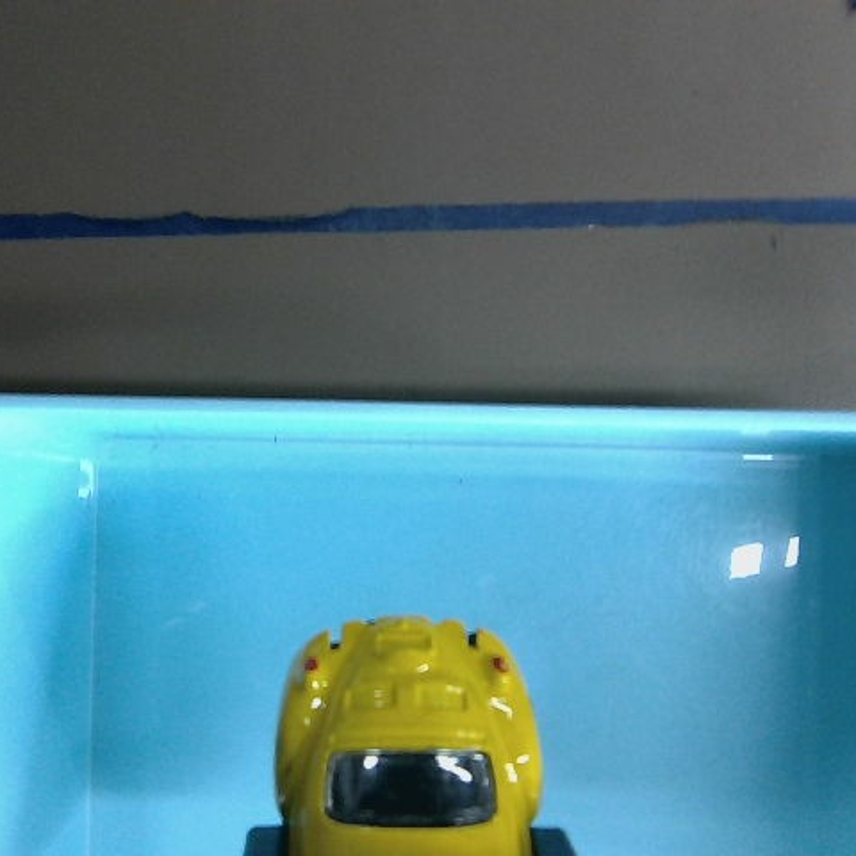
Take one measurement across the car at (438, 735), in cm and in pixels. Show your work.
Physical size ≈ 4.7 cm
Endpoints: (277, 735), (537, 735)
Size in the image = 537 − 277 = 260 px
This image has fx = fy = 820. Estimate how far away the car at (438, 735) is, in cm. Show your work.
Depth = focal length × physical size ÷ size in the image = 820 × 4.7 ÷ 260 = 14.8 cm
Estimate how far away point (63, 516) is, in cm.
29.8
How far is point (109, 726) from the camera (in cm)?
31.3
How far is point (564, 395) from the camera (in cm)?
30.8
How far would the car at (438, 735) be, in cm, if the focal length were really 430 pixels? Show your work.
Depth = focal length × physical size ÷ size in the image = 430 × 4.7 ÷ 260 = 7.8 cm
